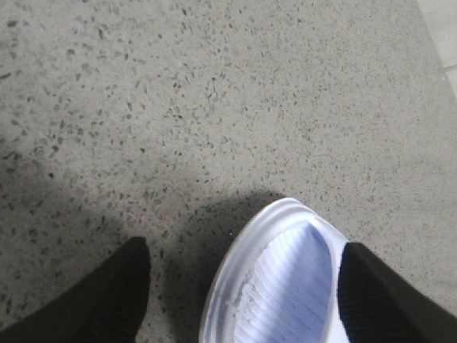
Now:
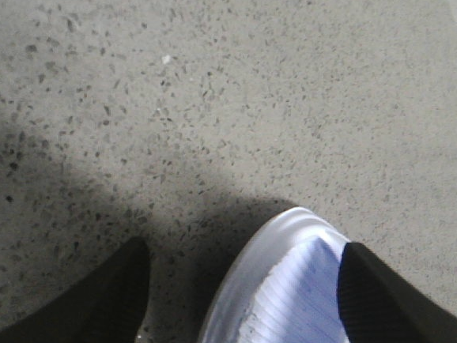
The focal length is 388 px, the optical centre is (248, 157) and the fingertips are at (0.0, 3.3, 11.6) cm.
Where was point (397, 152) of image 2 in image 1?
[380, 157]
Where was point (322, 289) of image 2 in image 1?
[311, 273]
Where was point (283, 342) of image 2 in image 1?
[279, 318]
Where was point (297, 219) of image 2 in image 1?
[289, 206]
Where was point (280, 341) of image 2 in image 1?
[276, 316]
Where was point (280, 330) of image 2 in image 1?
[276, 307]
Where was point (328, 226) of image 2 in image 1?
[317, 214]
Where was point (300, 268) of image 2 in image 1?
[292, 250]
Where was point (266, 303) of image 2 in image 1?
[263, 278]
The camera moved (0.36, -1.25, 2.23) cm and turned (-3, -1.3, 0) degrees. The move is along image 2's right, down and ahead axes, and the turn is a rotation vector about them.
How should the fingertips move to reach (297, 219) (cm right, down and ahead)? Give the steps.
Same point in image 1: (289, 206)
Lens distortion: small
Corrected for the turn = (289, 206) rotated by (3, 1.3, 0) degrees = (298, 186)
Parallax in y = 186 - 219 = -33 px
Pixels from centre = 186 - 157 = 29 px
Depth = (focal length * move down - pixels from centre * move ahead) / parallax = (388 * (-1.25) - 29 * 2.23) / (-33) = (-485 - 64.67) / (-33) = -549.67 / (-33) = 16.7 cm
Right of the camera = (x - centre x) * depth / focal length = (297 - 248) * 16.7 / 388 = 2.1 cm
Down from the camera = (y - centre y) * depth / focal length = (219 - 157) * 16.7 / 388 = 2.7 cm
From the fingertips = (right, down, depth) - fingertips = (2.1, 2.7, 16.7) - (0.0, 3.3, 11.6) = (2.1, -0.6, 5.1) cm
Would the fingertips close on that exact spot? no
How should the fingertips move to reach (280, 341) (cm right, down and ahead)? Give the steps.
Same point in image 1: (276, 316)
Lens distortion: small
Corrected for the turn = (276, 316) rotated by (3, 1.3, 0) degrees = (284, 293)
Parallax in y = 293 - 341 = -48 px
Pixels from centre = 293 - 157 = 136 px
Depth = (focal length * move down - pixels from centre * move ahead) / parallax = (388 * (-1.25) - 136 * 2.23) / (-48) = (-485 - 303.28) / (-48) = -788.28 / (-48) = 16.4 cm
Right of the camera = (x - centre x) * depth / focal length = (280 - 248) * 16.4 / 388 = 1.4 cm
Down from the camera = (y - centre y) * depth / focal length = (341 - 157) * 16.4 / 388 = 7.8 cm
From the fingertips = (right, down, depth) - fingertips = (1.4, 7.8, 16.4) - (0.0, 3.3, 11.6) = (1.4, 4.5, 4.8) cm
Would the fingertips close on that exact spot? no
